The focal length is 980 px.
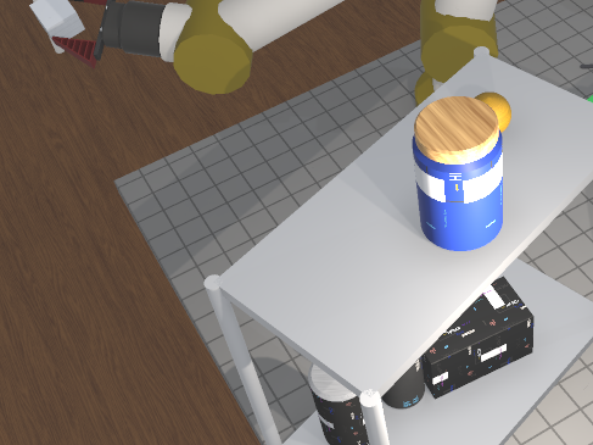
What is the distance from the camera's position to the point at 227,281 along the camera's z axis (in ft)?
2.874

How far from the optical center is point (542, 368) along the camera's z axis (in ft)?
3.664

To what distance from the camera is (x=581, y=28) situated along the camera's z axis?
151.9cm

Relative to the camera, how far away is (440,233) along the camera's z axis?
83.8 cm

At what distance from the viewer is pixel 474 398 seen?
1.107 m

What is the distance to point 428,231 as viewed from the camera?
0.851 metres

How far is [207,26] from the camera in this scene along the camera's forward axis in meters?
1.300

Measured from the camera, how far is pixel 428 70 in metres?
1.334

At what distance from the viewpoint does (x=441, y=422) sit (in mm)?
1094
